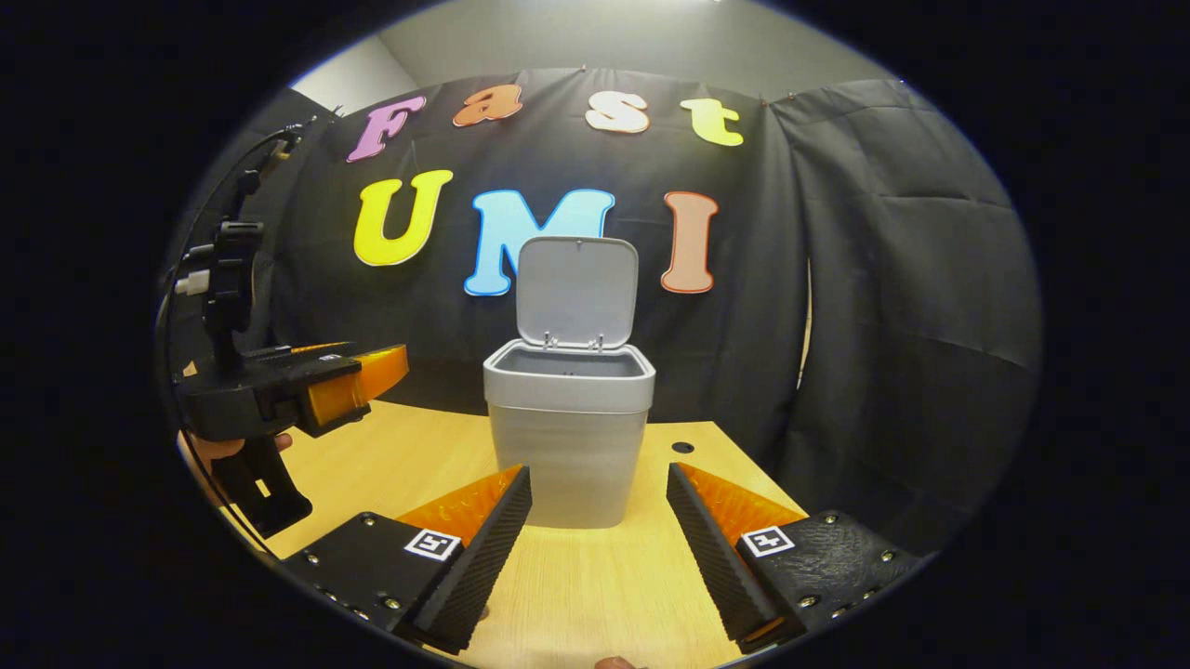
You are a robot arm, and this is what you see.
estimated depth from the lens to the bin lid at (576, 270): 45.2 cm
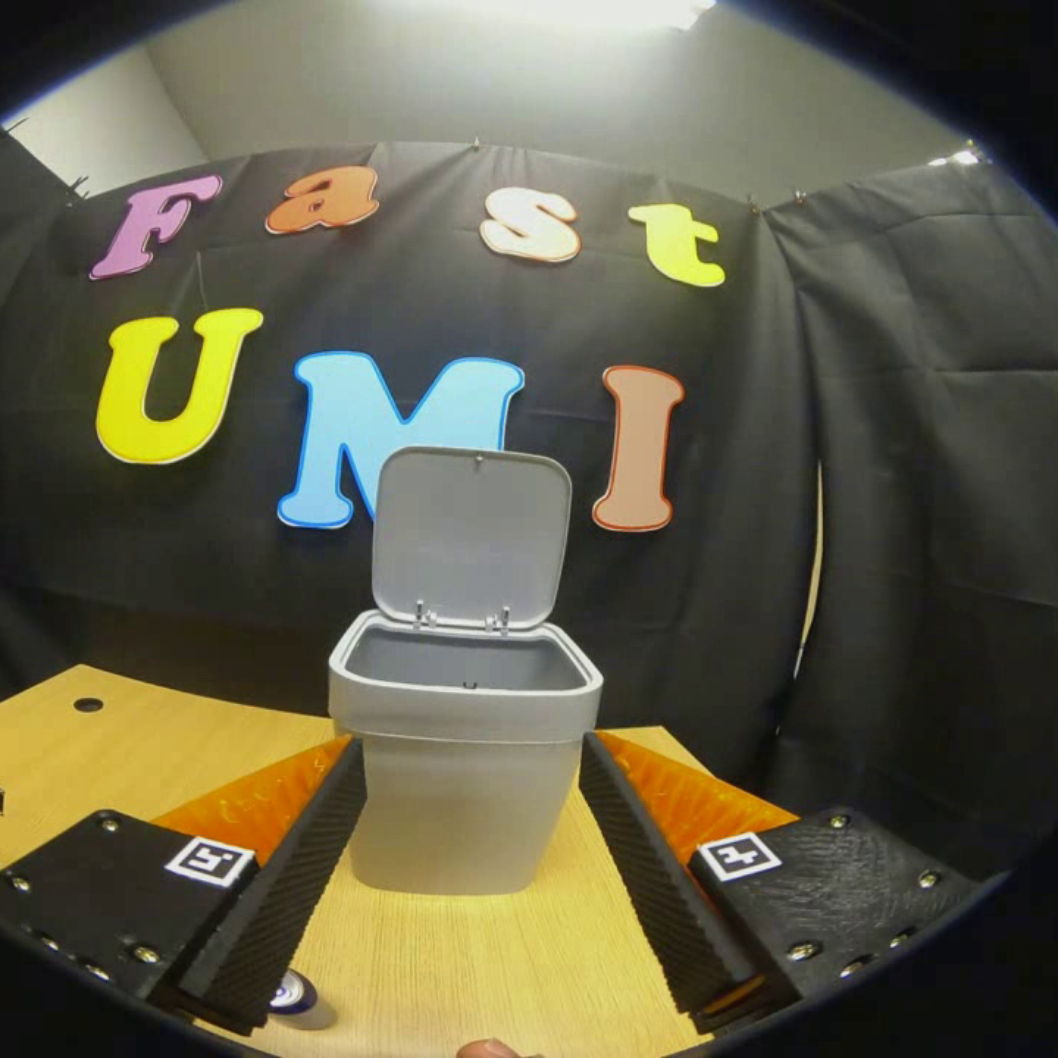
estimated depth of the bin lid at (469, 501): 45.2 cm
